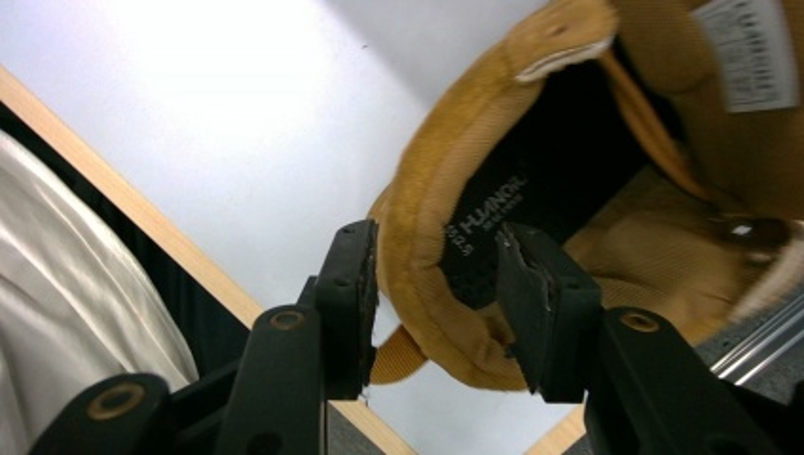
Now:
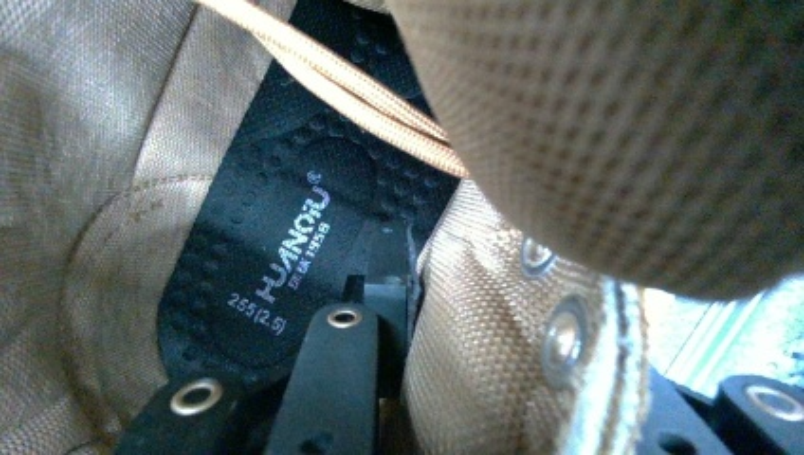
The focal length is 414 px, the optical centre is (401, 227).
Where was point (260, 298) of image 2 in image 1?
[462, 228]
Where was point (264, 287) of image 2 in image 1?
[467, 222]
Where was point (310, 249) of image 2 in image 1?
[505, 207]
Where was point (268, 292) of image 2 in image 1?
[468, 227]
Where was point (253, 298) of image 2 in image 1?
[457, 227]
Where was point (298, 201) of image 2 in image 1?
[509, 174]
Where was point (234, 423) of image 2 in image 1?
on the gripper
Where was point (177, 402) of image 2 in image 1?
on the gripper
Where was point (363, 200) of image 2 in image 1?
[548, 187]
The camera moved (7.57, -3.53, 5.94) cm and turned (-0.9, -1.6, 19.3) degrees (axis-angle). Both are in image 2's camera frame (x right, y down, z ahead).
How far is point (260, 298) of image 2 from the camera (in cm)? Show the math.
In image 1: (462, 228)
Lens distortion: small
Corrected for the turn = (462, 228) rotated by (0.9, 1.6, -19.3) degrees = (469, 199)
Parallax in x = 469 - 260 = 209 px
Pixels from centre = 469 - 401 = 68 px
Depth = (focal length * move right - pixels from centre * move ahead) / parallax = (414 * 7.57 - 68 * 5.94) / 209 = (3133.98 - 403.92) / 209 = 2730.06 / 209 = 13.1 cm
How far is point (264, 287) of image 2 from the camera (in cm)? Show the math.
In image 1: (467, 222)
Lens distortion: small
Corrected for the turn = (467, 222) rotated by (0.9, 1.6, -19.3) degrees = (472, 192)
Parallax in x = 472 - 264 = 208 px
Pixels from centre = 472 - 401 = 71 px
Depth = (focal length * move right - pixels from centre * move ahead) / parallax = (414 * 7.57 - 71 * 5.94) / 208 = (3133.98 - 421.74) / 208 = 2712.24 / 208 = 13.0 cm
